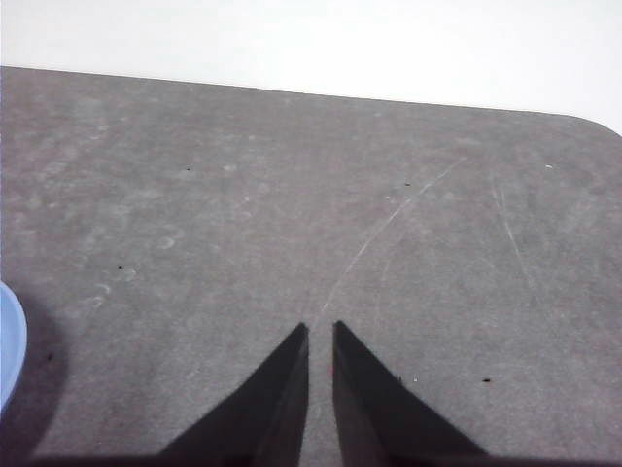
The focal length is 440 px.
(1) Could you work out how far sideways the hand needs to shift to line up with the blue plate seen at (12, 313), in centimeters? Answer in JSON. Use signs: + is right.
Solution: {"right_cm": -16.6}
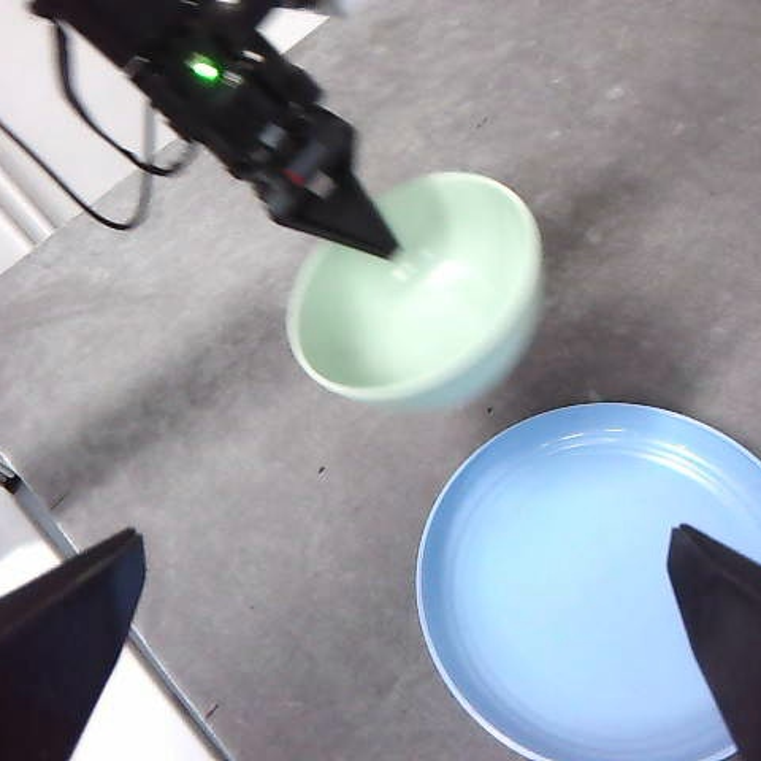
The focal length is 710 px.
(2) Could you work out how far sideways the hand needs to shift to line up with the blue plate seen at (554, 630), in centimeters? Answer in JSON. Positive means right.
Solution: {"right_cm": 7.7}
